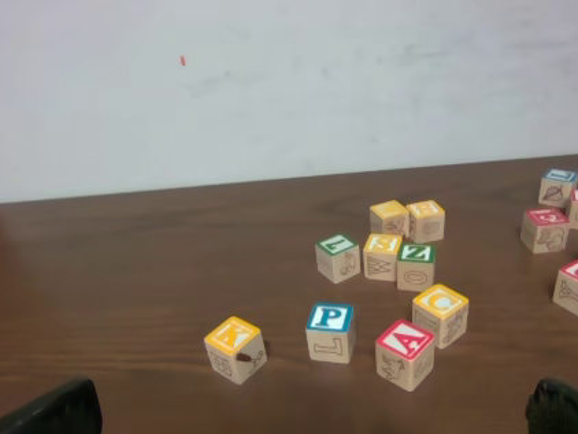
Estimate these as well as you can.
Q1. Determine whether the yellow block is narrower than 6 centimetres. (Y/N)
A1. Y.

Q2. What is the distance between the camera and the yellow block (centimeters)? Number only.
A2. 30.3

